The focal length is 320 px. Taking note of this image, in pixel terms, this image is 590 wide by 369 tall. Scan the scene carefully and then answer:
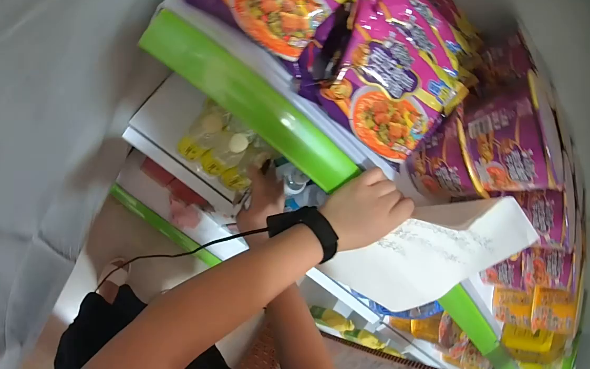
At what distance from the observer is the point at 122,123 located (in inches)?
24.13

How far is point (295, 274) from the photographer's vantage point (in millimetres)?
342

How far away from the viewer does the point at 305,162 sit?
1.224 feet

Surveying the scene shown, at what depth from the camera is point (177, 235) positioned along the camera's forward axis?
116.0 centimetres

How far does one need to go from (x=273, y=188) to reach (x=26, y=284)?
0.502m

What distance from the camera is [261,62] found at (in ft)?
1.060

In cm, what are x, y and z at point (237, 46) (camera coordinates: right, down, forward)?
(-5.4, -14.3, 30.9)

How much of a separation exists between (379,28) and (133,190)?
105.5 cm

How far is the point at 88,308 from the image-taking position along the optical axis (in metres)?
0.615

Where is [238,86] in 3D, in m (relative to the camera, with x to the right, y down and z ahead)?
(-0.057, -0.105, 0.330)

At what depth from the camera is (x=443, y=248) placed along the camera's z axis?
0.426 metres

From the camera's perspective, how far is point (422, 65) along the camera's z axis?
0.328 metres

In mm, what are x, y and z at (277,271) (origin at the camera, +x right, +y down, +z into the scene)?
(-16, 90, 327)

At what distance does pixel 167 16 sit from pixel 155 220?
3.255 feet

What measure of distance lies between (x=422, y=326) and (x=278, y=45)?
0.847 m

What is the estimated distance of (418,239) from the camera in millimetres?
420
